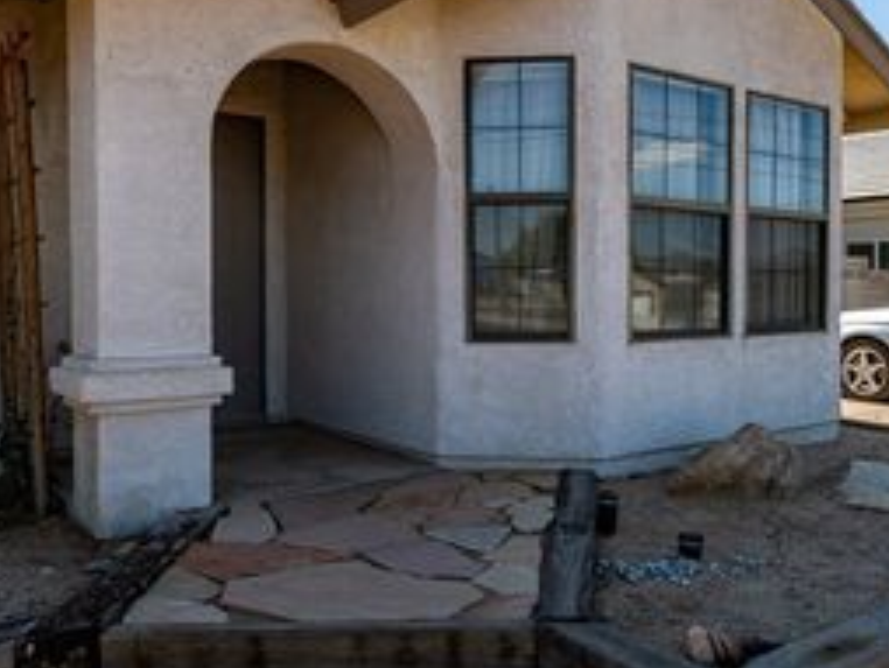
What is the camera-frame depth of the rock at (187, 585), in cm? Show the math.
Edge pixels: (154, 583), (219, 590)
Actual size across the view ≈ 26.5 cm
Apparent size = √((219 - 154)² + (590 - 583)²) = 65 px
Focal length ≈ 880 px
Depth = focal length · actual size / apparent size = 880 · 26.5 / 65 = 358.8 cm
